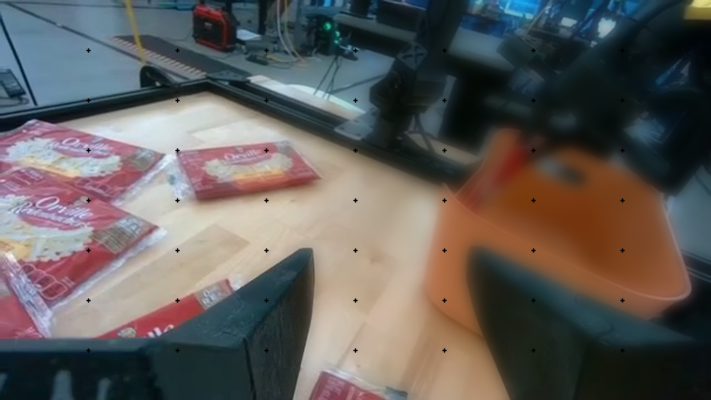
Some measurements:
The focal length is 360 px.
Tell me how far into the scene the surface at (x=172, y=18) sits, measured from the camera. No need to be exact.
Somewhere near 480 centimeters.

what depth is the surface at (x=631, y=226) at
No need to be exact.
Close to 41 centimeters.

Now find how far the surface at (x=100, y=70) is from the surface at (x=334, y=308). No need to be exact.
About 337 centimeters.

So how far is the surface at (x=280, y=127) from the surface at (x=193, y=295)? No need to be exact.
The distance is about 39 centimeters.

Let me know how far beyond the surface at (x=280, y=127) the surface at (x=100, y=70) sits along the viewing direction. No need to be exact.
Around 217 centimeters, I think.

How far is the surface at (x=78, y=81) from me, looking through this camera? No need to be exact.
Approximately 254 centimeters.

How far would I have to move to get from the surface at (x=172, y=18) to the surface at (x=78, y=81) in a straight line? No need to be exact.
Roughly 282 centimeters.

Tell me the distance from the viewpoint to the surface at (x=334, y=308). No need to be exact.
Around 32 centimeters.

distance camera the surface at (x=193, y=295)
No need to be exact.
That's 28 centimeters.

